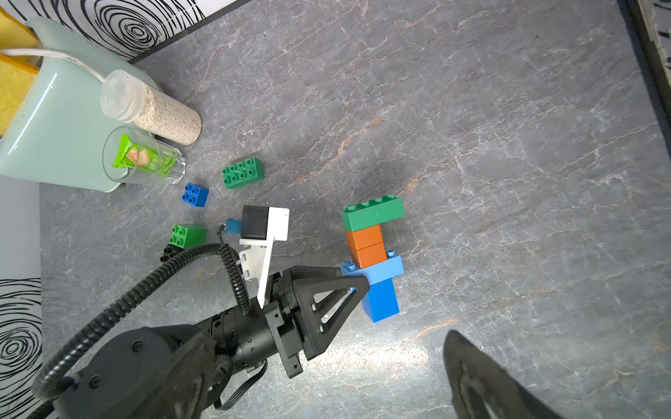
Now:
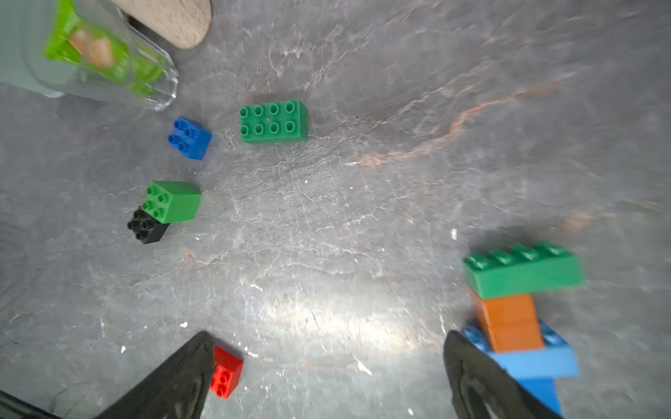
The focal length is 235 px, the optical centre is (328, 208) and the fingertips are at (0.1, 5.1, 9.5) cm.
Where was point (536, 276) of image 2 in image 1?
[381, 212]
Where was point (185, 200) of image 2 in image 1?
[196, 231]
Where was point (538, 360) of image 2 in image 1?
[383, 268]
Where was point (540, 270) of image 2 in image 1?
[383, 208]
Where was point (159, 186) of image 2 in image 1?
[179, 226]
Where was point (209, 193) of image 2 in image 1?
[211, 226]
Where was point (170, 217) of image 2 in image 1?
[187, 243]
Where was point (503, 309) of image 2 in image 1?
[364, 236]
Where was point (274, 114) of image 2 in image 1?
[241, 167]
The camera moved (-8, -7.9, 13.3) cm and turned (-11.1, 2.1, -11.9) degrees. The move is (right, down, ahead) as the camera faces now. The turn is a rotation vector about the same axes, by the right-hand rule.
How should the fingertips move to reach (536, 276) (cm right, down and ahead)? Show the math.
Match in image 1: (381, 212)
Lens distortion: small
Without the rotation = (381, 212) rotated by (11.1, -2.1, 11.9) degrees = (375, 177)
Disparity in x = 375 − 536 = -161 px
Pixels from centre = 375 − 328 = 47 px
Depth = (focal length × move right − pixels from centre × move ahead) / disparity = (235 × (-8) − 47 × 13.3) / (-161) = (-1880 − 625.1) / (-161) = -2505.1 / (-161) = 15.6 cm
Right of the camera ≈ 13.8 cm
Down from the camera ≈ 4.2 cm
Offset = (right, down, depth) − fingertips = (13.8, 4.2, 15.6) − (0.1, 5.1, 9.5) = (13.7, -0.9, 6.1) cm
Is that point where the fingertips would close? no
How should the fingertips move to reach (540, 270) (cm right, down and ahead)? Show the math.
Match in image 1: (383, 208)
Lens distortion: small
Without the rotation = (383, 208) rotated by (11.1, -2.1, 11.9) degrees = (378, 173)
Disparity in x = 378 − 540 = -162 px
Pixels from centre = 378 − 328 = 50 px
Depth = (focal length × move right − pixels from centre × move ahead) / disparity = (235 × (-8) − 50 × 13.3) / (-162) = (-1880 − 665) / (-162) = -2545 / (-162) = 15.7 cm
Right of the camera ≈ 14.2 cm
Down from the camera ≈ 3.8 cm
Offset = (right, down, depth) − fingertips = (14.2, 3.8, 15.7) − (0.1, 5.1, 9.5) = (14.1, -1.3, 6.2) cm
Is that point where the fingertips would close? no
